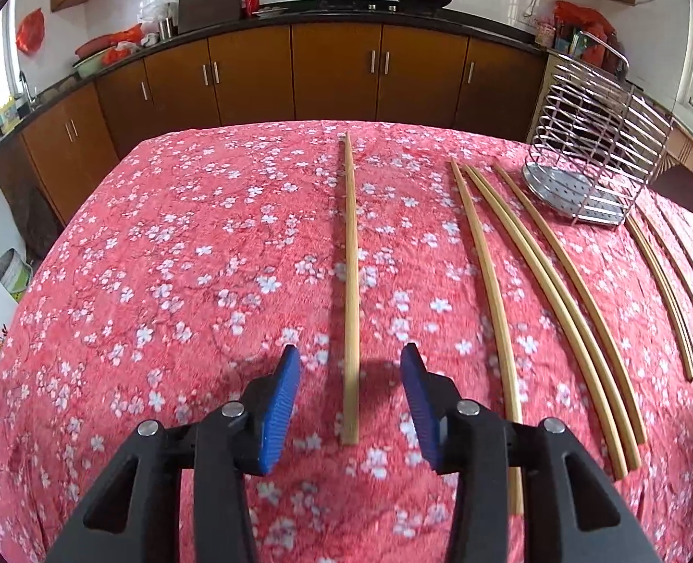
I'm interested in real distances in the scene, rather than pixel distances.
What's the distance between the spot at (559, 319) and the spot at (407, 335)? 9.5 cm
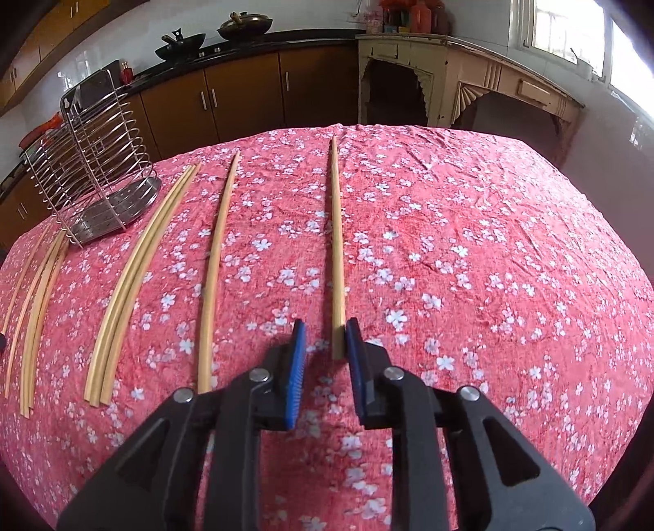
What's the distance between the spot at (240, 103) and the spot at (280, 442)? 137.5 cm
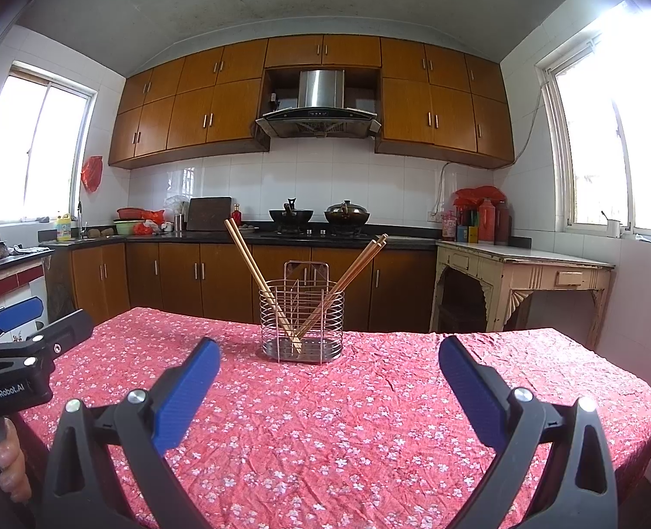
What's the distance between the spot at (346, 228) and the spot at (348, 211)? 13.5 cm
